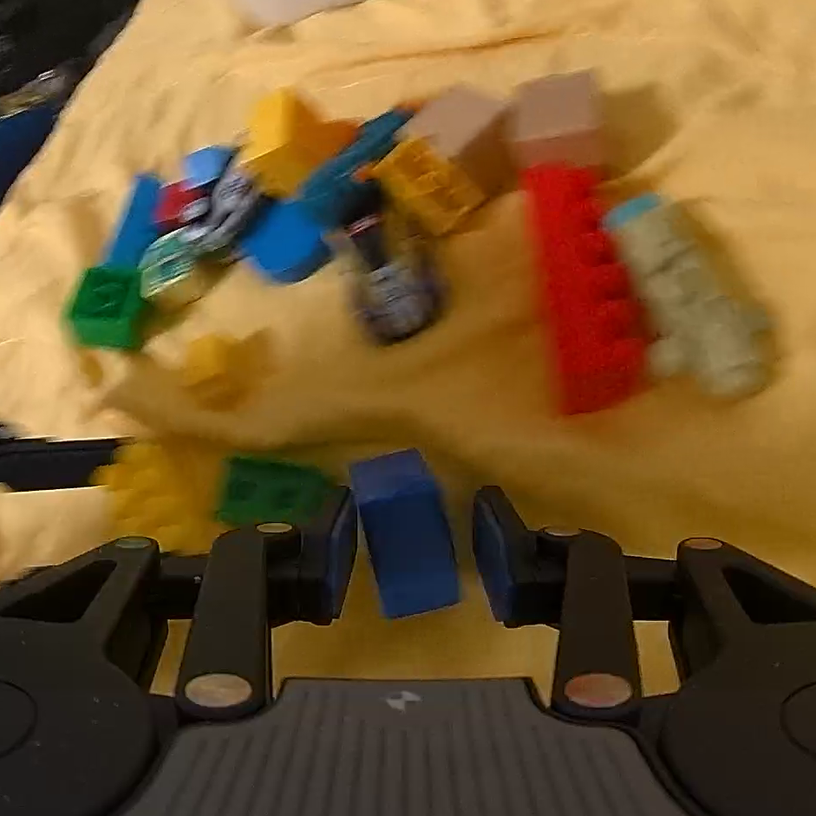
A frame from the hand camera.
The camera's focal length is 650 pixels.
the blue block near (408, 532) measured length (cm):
3.7
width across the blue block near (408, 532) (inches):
0.7
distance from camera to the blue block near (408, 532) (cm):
13.2
